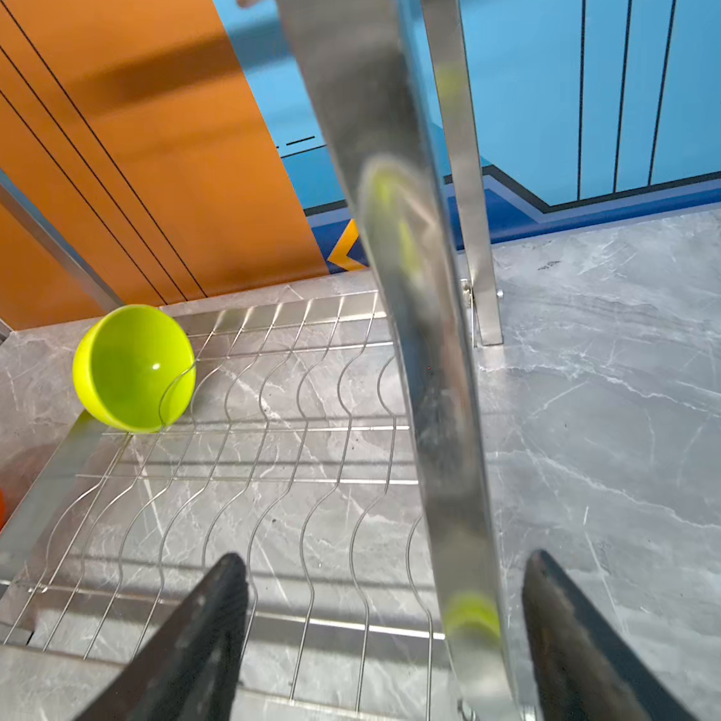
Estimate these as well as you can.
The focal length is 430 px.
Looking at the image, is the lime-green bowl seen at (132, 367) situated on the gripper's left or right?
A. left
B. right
A
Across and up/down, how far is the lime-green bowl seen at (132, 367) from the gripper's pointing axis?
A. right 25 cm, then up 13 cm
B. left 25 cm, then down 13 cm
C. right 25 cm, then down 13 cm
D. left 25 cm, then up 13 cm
B
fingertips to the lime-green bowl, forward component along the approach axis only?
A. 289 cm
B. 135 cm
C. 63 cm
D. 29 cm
D
